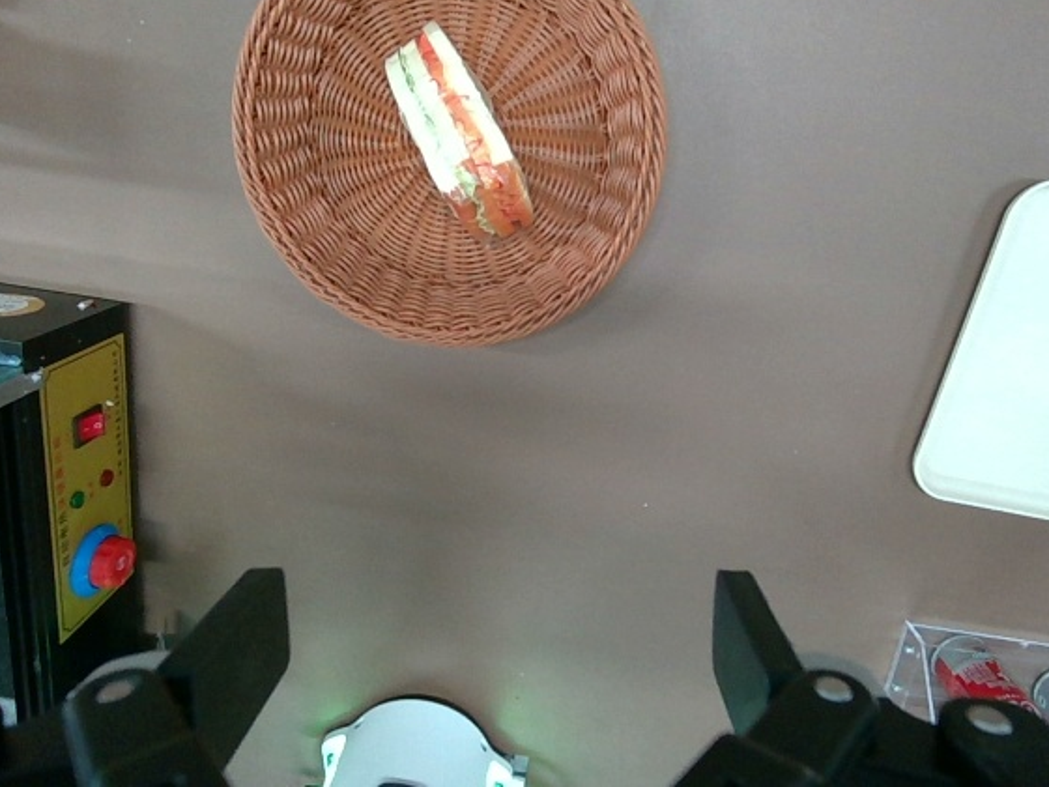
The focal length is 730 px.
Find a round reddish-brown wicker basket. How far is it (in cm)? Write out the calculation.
Pixel: (315, 247)
Edge pixels: (232, 121), (664, 121)
Size in pixels = 664 − 232 = 432 px
True size ≈ 29.1 cm
Distance = focal length × true size ÷ size in pixels = 730 × 29.1 ÷ 432 = 49.2 cm
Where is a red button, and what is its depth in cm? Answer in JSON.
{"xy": [107, 477], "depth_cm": 58.9}
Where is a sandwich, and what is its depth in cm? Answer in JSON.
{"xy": [459, 131], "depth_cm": 43.7}
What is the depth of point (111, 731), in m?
0.095
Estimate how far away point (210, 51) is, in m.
0.530
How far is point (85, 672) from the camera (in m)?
0.596
